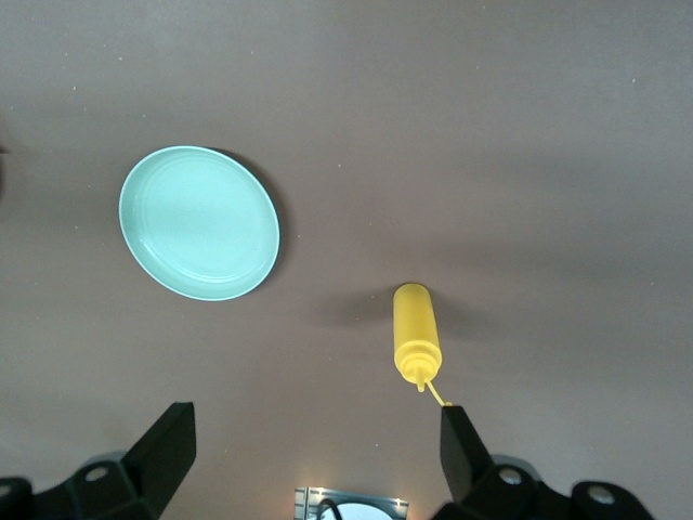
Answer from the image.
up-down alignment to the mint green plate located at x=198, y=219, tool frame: Up: 7.0 cm
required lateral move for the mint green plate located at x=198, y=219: Left
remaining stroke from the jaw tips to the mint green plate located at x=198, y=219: 37.0 cm
